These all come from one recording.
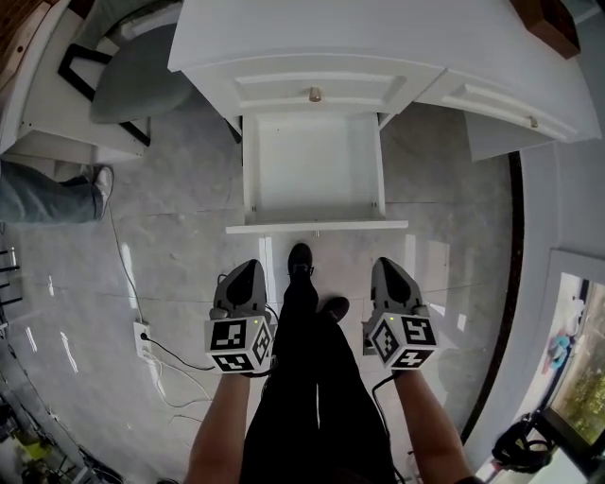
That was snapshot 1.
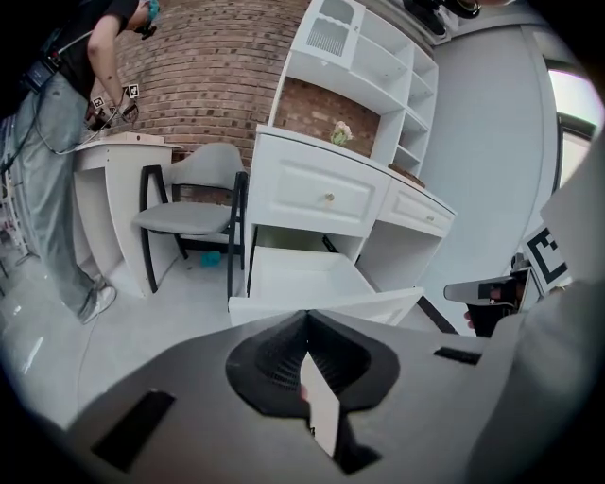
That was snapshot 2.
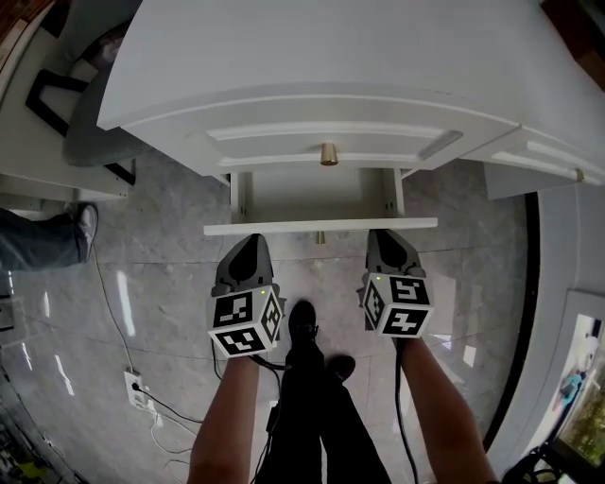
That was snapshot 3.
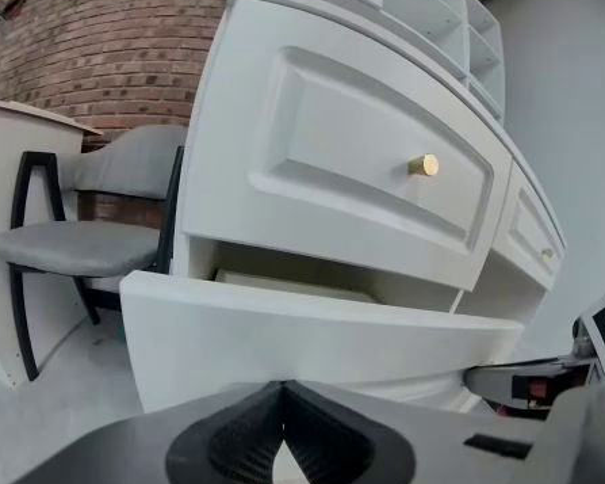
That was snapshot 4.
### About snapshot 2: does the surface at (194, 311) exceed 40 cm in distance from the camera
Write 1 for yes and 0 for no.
1

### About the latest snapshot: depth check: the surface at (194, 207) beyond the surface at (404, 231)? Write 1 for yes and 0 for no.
0

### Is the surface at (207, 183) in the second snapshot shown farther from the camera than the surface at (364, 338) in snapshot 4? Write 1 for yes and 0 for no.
1

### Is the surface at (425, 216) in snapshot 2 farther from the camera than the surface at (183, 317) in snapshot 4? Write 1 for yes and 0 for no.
1

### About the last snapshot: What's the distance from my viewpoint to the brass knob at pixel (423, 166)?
17.1 cm

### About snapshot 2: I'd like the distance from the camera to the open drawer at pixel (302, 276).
49.7 cm

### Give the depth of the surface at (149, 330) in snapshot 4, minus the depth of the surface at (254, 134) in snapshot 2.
-68.5 cm

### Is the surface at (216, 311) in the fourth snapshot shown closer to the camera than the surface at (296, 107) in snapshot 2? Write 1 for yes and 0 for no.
1

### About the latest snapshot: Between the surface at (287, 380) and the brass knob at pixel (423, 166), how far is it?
19.8 cm

